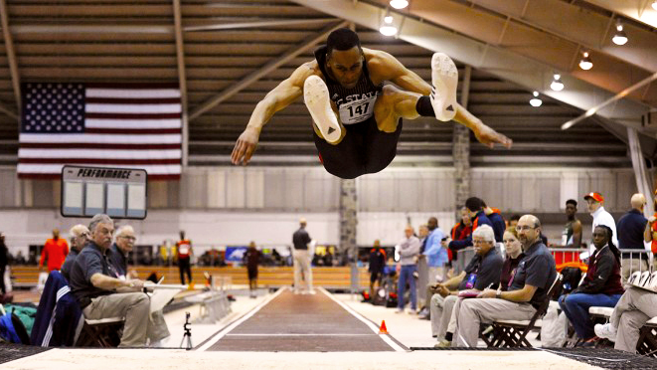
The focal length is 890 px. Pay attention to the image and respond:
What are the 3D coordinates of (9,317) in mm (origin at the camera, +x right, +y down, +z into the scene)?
(-3052, 1270, 8615)

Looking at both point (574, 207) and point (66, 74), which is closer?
point (574, 207)

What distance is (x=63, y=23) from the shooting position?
87.5ft

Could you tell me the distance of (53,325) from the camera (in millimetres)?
8132

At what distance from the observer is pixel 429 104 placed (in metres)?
5.76

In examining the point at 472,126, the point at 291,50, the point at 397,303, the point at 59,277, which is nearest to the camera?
the point at 472,126

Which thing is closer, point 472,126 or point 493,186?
point 472,126

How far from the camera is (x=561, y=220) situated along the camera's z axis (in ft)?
102

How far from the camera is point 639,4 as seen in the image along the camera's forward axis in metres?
15.9

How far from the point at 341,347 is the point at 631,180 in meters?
23.9

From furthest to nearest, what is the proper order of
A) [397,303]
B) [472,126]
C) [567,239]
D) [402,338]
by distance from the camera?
[397,303] > [567,239] > [402,338] > [472,126]

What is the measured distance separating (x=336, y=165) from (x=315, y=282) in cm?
2299

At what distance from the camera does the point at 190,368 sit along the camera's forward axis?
221 inches

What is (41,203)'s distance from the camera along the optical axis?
1237 inches

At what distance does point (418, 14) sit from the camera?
67.7 feet

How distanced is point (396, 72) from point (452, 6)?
15011 mm

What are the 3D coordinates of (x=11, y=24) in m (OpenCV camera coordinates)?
(-9.28, -4.70, 26.35)

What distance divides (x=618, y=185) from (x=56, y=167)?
1886 cm

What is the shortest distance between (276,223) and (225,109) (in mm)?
4492

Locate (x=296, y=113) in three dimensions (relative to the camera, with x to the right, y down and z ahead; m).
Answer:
(-1.10, -2.47, 31.00)

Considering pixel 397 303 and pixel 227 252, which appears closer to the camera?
pixel 397 303

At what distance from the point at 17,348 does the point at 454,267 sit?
7.87 metres

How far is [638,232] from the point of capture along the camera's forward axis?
10821mm
